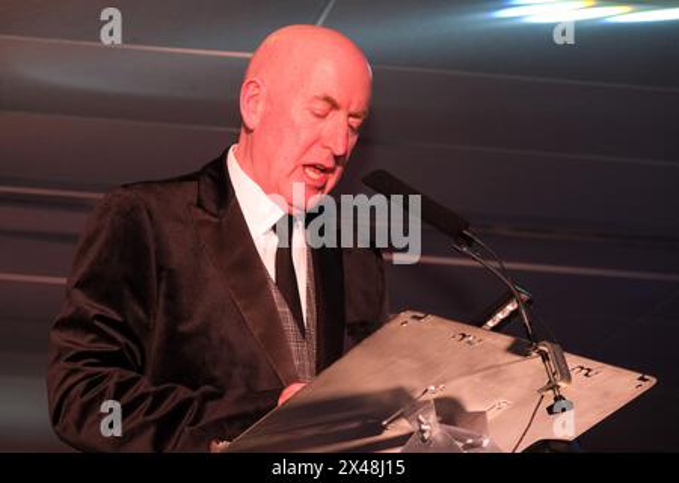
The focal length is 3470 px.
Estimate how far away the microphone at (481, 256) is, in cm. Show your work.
Edge pixels: (377, 168), (572, 408)
True size across the view ~ 36.1 cm
Apparent size = sqrt((572 - 377)**2 + (408 - 168)**2) = 309 px
Distance = focal length * true size / apparent size = 3470 * 36.1 / 309 = 405.4 cm
